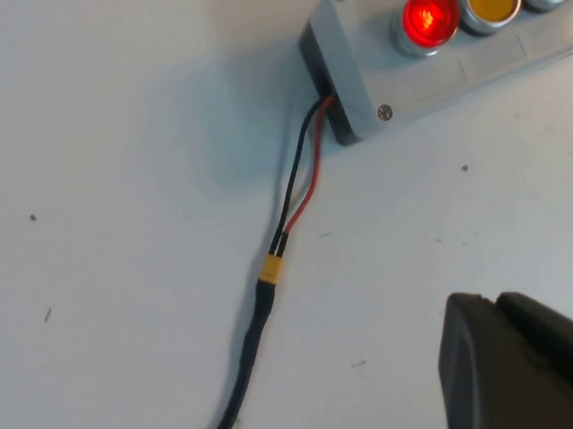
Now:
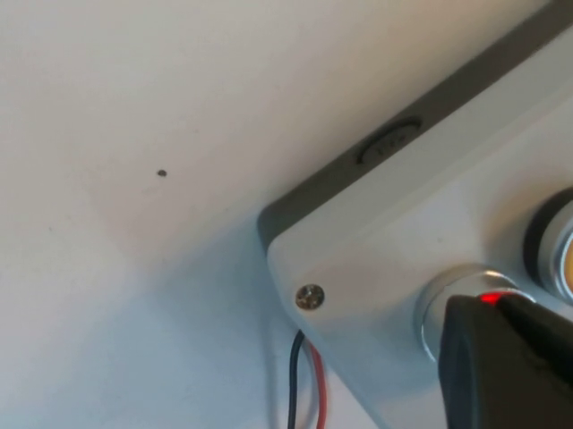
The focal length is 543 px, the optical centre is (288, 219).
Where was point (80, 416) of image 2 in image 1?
[177, 144]
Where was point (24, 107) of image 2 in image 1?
out of view
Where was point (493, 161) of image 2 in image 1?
out of view
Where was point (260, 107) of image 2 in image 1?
out of view
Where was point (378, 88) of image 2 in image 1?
out of view
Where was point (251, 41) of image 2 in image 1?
out of view
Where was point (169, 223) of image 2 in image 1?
[269, 38]
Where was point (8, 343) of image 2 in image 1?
[152, 82]
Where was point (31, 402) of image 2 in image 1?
[151, 125]
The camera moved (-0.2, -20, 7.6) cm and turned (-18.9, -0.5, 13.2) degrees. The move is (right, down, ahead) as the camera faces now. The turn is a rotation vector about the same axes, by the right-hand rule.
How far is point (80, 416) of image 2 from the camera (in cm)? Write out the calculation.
Same point in image 1: (177, 144)
Lens distortion: small
Corrected for the turn = (177, 144) rotated by (18.9, 0.5, -13.2) degrees = (134, -21)
Parallax in y = -21 - 416 = -437 px
Pixels from centre = -21 - 219 = -240 px
Depth = (focal length * move down - pixels from centre * move ahead) / parallax = (543 * (-20) - (-240) * 7.6) / (-437) = (-10860 - (-1824)) / (-437) = -9036 / (-437) = 20.7 cm
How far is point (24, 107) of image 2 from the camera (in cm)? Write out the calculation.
Same point in image 1: out of view, so can't triangulate
Estimated depth ≈ 17.8 cm
